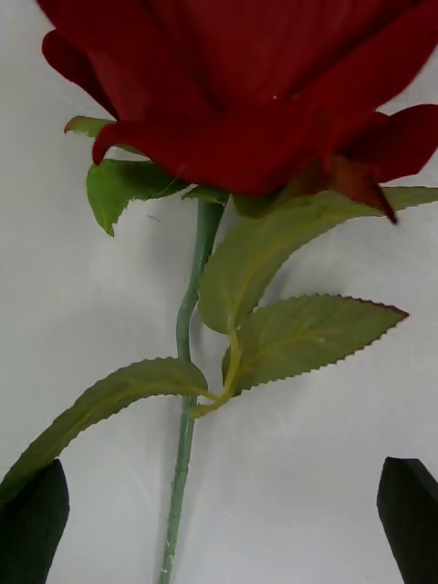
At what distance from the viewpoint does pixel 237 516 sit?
0.557ft

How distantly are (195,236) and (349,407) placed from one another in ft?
0.292

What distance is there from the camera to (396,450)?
0.480 ft

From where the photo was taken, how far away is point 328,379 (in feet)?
0.441

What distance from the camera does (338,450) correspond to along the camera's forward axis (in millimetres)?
148

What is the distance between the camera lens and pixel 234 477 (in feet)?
0.522

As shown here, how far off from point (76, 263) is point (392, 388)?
0.124m

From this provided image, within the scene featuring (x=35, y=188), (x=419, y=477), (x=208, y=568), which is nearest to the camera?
(x=419, y=477)

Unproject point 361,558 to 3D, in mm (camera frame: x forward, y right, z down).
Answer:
(176, 73, 132)

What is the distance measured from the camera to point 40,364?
0.141 meters

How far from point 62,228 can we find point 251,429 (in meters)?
0.105

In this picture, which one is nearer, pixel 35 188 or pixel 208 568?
pixel 35 188

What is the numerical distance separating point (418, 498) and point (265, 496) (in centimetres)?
9.7

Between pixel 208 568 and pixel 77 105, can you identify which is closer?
pixel 77 105

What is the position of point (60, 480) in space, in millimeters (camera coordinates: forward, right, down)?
(96, -42, 51)

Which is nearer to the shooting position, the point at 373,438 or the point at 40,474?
the point at 40,474

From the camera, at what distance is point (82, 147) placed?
0.107m

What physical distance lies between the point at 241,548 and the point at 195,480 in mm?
53

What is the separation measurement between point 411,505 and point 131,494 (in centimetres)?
13.0

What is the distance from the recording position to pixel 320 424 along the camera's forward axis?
144 mm

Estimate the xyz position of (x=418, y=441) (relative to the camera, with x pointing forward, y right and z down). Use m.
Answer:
(0.144, 0.083, 0.060)

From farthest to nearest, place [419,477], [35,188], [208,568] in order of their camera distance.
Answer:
[208,568] > [35,188] > [419,477]

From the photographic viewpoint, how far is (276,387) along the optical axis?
138mm
